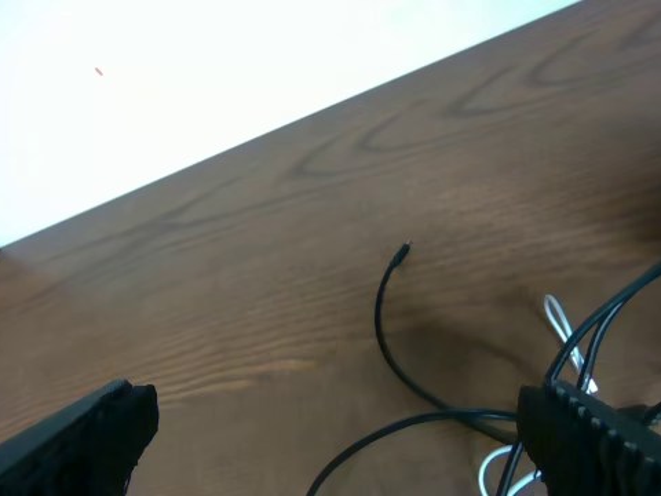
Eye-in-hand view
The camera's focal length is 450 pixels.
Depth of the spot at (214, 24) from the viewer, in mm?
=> I'd estimate 505mm.
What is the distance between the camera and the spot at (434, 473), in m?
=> Maybe 0.315m.
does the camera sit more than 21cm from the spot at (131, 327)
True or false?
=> True
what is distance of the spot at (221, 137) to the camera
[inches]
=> Its depth is about 24.4in.
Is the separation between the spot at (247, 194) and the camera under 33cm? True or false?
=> False
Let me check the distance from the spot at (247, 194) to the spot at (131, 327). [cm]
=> 20.5cm or so.
